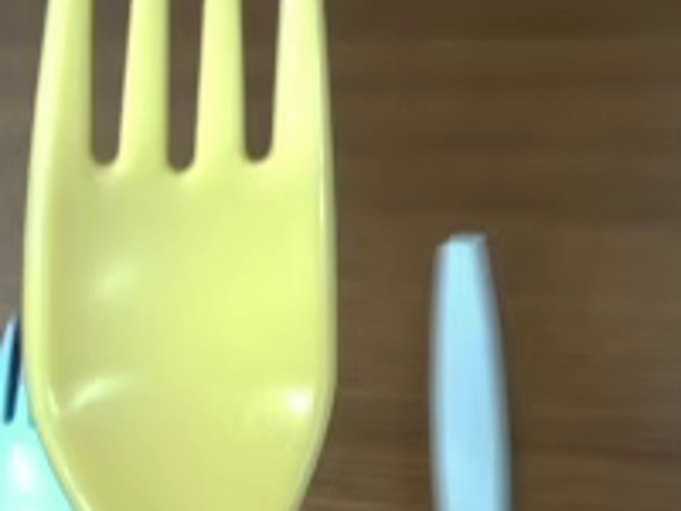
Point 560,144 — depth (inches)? 9.8
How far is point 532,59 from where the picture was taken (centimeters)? 25.1
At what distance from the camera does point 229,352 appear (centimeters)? 9.5
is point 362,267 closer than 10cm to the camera no
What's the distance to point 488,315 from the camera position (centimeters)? 24.2
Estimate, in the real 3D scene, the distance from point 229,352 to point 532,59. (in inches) 6.8
